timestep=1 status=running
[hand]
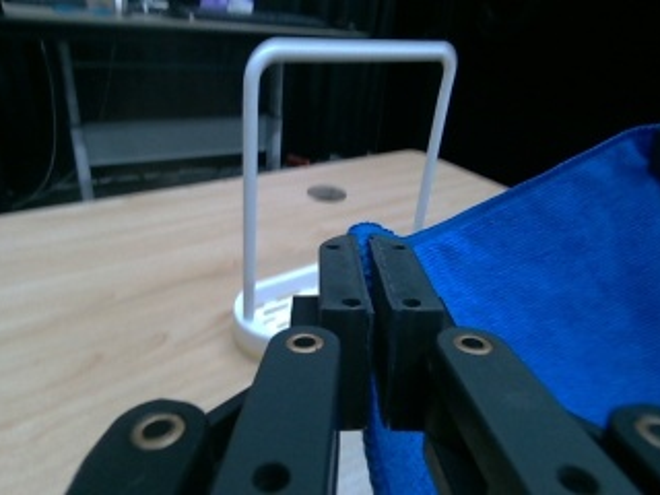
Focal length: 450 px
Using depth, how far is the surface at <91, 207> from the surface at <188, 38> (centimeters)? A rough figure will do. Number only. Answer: 71
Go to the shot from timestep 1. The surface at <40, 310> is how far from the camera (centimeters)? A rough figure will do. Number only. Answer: 31
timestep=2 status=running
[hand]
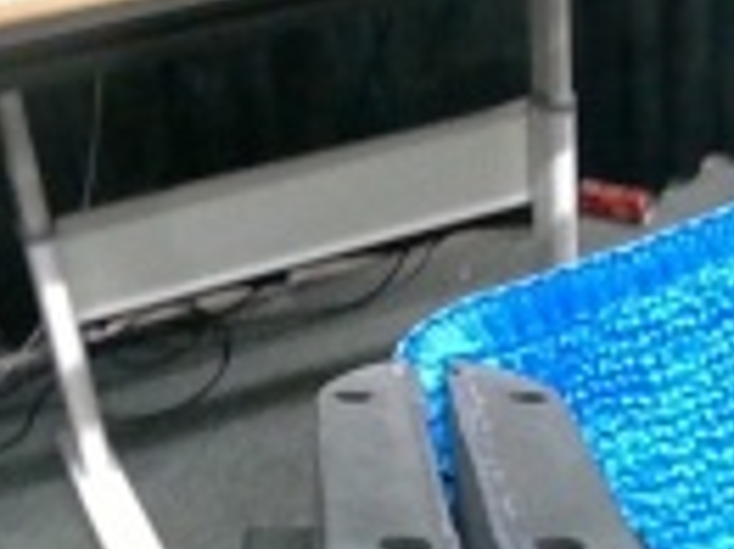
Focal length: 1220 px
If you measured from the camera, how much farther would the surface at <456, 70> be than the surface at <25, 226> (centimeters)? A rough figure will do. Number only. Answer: 68
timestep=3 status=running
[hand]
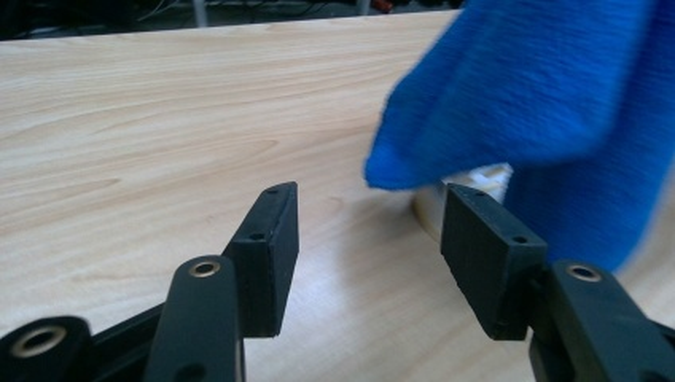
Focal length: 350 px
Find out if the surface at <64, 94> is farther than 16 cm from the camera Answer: yes
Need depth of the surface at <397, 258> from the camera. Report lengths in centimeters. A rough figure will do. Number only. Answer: 19
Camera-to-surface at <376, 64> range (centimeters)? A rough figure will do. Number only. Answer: 34
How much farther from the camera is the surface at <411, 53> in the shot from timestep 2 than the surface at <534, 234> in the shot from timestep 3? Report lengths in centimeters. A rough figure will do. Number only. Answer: 204
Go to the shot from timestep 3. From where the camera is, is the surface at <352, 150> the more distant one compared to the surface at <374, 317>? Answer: yes
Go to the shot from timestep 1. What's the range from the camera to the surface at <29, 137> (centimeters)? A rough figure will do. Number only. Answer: 169
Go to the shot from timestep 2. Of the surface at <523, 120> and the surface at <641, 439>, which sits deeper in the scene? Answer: surface at <523, 120>
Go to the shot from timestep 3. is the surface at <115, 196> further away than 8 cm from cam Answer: yes
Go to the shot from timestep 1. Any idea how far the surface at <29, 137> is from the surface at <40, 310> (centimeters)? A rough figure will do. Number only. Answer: 174
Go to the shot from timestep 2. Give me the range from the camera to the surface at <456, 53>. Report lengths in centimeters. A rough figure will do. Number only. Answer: 215
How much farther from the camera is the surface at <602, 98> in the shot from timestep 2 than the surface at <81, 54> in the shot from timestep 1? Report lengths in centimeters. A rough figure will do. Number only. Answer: 79
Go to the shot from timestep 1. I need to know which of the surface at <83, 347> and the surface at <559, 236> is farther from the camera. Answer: surface at <83, 347>
